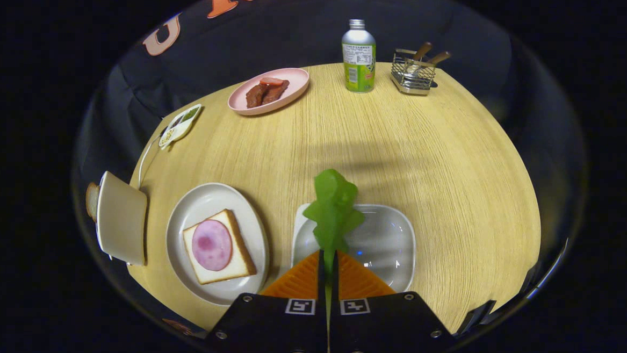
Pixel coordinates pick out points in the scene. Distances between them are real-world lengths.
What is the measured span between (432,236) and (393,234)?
0.169 feet

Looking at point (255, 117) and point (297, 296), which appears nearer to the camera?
point (297, 296)

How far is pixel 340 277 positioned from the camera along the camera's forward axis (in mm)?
97

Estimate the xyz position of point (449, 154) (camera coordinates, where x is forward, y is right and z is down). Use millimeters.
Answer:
(205, 202, -40)

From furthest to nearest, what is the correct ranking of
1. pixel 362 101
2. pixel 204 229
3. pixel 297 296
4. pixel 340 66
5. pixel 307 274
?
pixel 340 66 → pixel 362 101 → pixel 204 229 → pixel 307 274 → pixel 297 296

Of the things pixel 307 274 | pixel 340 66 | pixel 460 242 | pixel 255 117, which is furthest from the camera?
pixel 340 66

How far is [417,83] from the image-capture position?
0.829ft

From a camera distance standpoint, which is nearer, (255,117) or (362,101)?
(362,101)

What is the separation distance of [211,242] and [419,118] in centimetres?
38.6

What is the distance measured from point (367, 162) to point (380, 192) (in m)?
0.052

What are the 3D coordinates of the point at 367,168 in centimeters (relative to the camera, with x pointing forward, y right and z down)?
(22.3, 7.1, -1.2)

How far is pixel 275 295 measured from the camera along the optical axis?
0.075 metres

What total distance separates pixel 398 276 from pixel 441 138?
0.792 ft

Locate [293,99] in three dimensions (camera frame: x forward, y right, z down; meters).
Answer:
(0.317, -0.043, -0.175)

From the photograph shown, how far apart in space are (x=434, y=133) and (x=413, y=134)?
40 millimetres

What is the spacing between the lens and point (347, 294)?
0.249 ft

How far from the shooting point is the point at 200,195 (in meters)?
0.237

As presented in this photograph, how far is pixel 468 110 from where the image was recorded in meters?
0.242

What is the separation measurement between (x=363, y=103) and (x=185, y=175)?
39.2 cm

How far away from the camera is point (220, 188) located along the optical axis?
0.230m

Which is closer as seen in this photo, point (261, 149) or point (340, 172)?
point (340, 172)

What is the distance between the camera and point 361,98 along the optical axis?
304mm

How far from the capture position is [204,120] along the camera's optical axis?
396mm
